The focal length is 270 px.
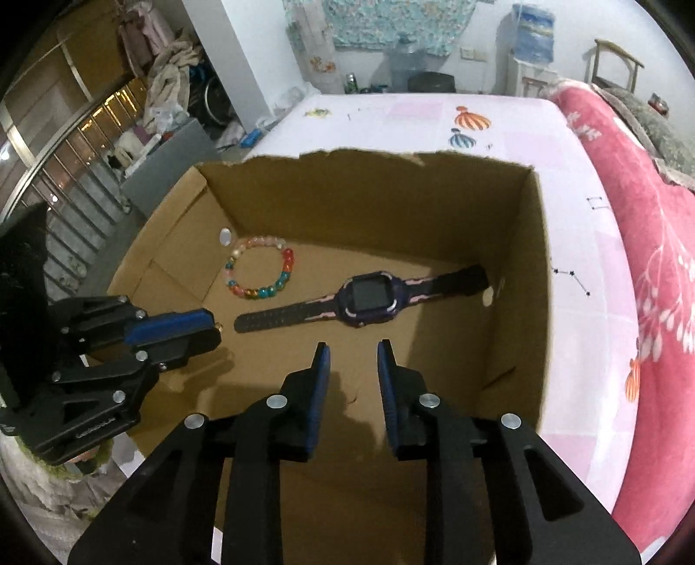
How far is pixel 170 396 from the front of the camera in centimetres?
19.5

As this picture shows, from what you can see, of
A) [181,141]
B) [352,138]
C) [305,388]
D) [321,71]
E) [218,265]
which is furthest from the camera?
[321,71]

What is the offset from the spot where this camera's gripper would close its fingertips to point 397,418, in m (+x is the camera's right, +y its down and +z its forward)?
(0.011, 0.003, -0.058)

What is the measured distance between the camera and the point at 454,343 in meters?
0.191

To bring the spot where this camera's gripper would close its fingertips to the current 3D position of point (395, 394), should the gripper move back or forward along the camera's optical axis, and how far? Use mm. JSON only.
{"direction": "back", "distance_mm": 48}

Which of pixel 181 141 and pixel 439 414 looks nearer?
pixel 439 414

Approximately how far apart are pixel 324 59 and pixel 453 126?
1.531 meters

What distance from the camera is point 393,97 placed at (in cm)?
43.3

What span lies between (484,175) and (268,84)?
1702mm

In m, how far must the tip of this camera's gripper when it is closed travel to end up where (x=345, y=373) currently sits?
0.077

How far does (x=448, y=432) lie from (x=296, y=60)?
6.842ft

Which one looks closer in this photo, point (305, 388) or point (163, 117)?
point (305, 388)

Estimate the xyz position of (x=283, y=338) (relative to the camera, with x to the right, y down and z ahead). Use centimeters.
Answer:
(-6.2, 4.7, 22.5)

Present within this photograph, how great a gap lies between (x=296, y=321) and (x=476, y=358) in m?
0.151

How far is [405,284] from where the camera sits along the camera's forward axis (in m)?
0.213

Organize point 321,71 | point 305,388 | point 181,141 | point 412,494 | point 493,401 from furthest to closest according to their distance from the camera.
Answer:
point 321,71 > point 181,141 > point 412,494 > point 493,401 > point 305,388

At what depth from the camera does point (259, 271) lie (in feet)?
0.878

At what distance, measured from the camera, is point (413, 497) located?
141 millimetres

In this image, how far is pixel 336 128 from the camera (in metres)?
0.394

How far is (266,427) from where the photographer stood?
65 millimetres

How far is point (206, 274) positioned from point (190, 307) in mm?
41

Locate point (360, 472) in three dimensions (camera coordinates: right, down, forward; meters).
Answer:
(0.004, 0.135, 0.158)

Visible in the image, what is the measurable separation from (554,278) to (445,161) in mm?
149

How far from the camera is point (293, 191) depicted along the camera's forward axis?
0.690ft

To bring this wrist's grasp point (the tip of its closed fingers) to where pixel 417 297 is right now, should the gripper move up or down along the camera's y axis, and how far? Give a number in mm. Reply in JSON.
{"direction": "up", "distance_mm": 27}

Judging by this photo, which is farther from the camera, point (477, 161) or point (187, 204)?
point (187, 204)

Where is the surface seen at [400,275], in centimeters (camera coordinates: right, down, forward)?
(3.9, -0.8, 22.9)
